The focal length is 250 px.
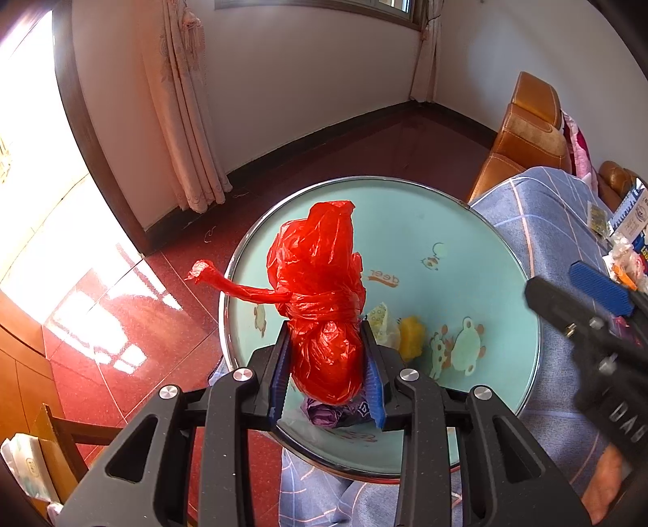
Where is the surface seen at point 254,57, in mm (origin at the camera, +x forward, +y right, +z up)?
(719, -283, 847)

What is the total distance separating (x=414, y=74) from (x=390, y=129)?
753 millimetres

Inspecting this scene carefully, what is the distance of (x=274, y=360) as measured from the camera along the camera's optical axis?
0.09 meters

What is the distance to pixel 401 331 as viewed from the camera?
11.45 inches

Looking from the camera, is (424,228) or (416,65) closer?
(424,228)

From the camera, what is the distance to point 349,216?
0.336 feet

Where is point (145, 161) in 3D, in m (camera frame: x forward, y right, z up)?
(0.644, -0.620, 0.364)

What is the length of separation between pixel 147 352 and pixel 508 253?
0.95 m

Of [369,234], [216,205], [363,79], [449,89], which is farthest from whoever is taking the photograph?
[449,89]

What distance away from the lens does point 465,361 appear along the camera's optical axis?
0.692 feet

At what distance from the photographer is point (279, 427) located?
96 mm

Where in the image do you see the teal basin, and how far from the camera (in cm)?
[465,226], 19.9 cm

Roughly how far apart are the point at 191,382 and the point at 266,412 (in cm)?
74.6

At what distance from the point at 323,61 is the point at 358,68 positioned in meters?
0.34

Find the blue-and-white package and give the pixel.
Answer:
(634, 211)

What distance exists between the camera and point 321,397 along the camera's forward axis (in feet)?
0.30

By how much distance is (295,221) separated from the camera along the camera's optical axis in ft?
0.35

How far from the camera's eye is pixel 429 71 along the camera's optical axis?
1589 millimetres

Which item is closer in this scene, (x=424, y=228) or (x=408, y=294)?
(x=424, y=228)
